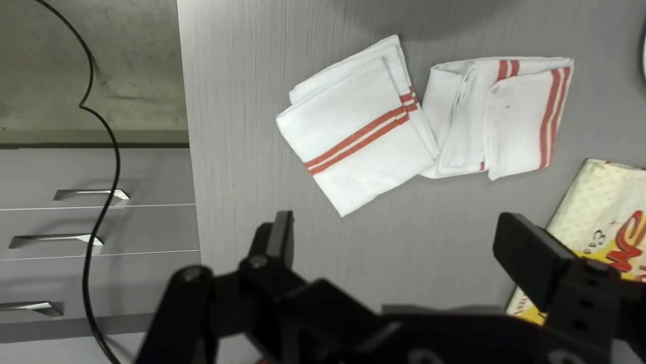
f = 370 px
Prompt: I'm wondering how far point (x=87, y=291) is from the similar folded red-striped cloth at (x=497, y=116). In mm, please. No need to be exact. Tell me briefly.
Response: Best guess: 759 millimeters.

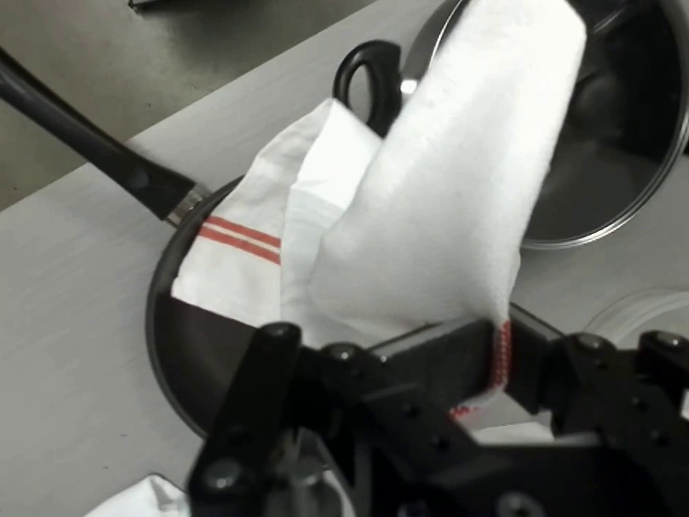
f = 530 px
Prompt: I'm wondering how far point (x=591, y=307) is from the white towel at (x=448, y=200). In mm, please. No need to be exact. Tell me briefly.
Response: Best guess: 521 millimeters.

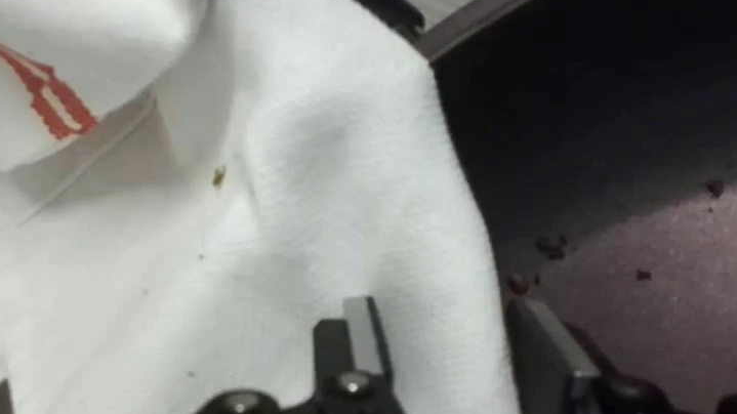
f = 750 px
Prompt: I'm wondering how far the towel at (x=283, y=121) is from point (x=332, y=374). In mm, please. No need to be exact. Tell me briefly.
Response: Best guess: 52 millimeters.

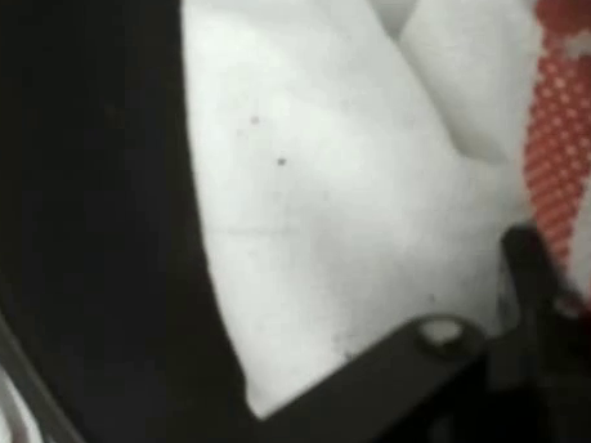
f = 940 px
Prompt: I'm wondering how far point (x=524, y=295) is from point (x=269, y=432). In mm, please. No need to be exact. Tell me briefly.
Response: Best guess: 49 millimeters.

